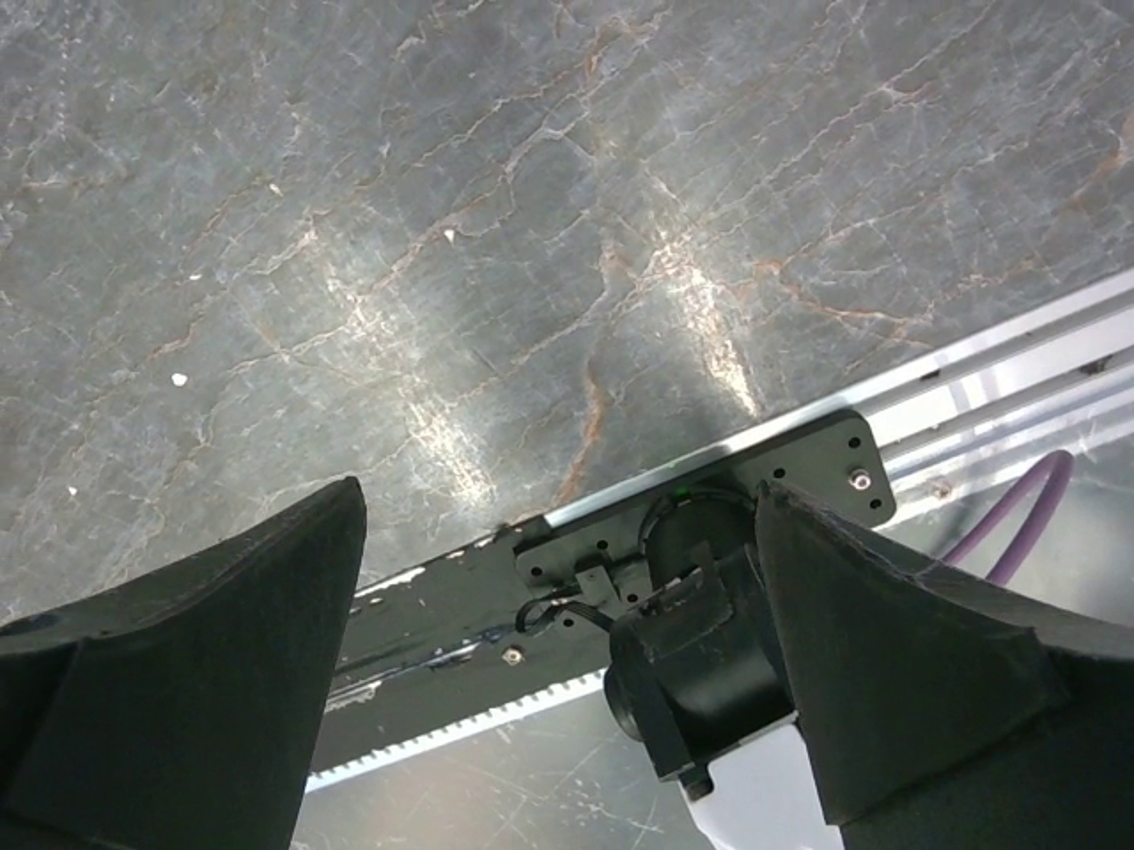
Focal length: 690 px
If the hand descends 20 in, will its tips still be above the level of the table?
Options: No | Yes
No
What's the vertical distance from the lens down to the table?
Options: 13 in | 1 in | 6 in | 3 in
13 in
